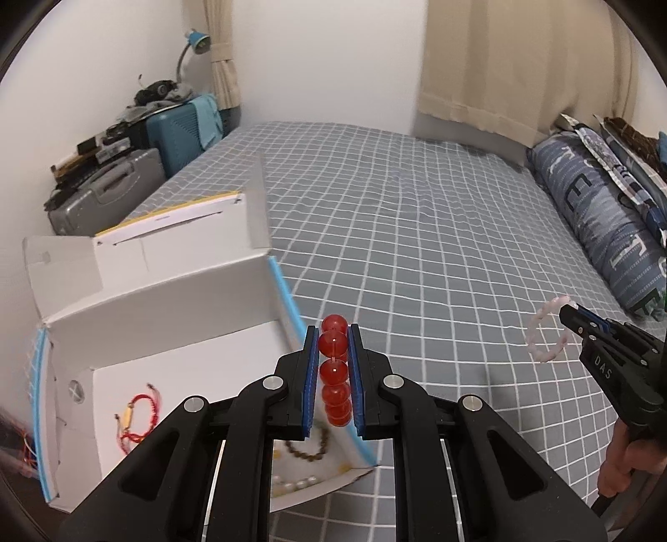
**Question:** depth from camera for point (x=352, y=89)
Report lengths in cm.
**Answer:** The estimated depth of point (x=352, y=89) from the camera is 90.0cm.

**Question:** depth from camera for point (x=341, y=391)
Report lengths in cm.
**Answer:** The estimated depth of point (x=341, y=391) from the camera is 10.6cm.

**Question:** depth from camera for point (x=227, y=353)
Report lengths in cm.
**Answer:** The estimated depth of point (x=227, y=353) from the camera is 30.6cm.

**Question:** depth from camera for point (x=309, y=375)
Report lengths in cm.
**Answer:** The estimated depth of point (x=309, y=375) from the camera is 8.2cm.

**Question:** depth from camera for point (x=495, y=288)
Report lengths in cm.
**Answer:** The estimated depth of point (x=495, y=288) from the camera is 42.7cm.

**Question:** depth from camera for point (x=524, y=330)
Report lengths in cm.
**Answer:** The estimated depth of point (x=524, y=330) from the camera is 34.8cm.

